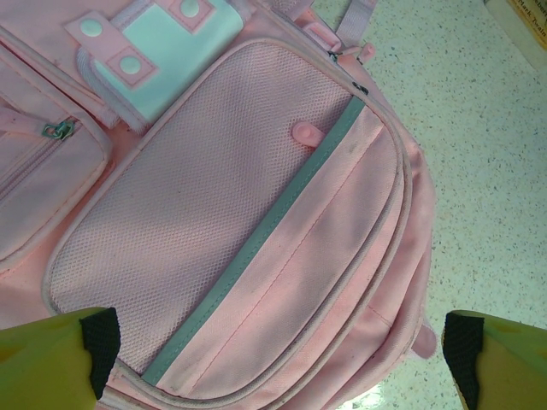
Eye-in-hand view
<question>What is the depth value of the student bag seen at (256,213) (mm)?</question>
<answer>The student bag seen at (256,213) sits about 200 mm away.</answer>
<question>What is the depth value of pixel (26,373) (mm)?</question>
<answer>Pixel (26,373) sits about 62 mm away.</answer>
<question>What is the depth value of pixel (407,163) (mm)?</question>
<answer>Pixel (407,163) sits about 227 mm away.</answer>
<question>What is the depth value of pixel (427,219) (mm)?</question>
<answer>Pixel (427,219) sits about 244 mm away.</answer>
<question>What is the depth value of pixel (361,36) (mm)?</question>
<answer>Pixel (361,36) sits about 353 mm away.</answer>
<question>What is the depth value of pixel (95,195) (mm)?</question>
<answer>Pixel (95,195) sits about 190 mm away.</answer>
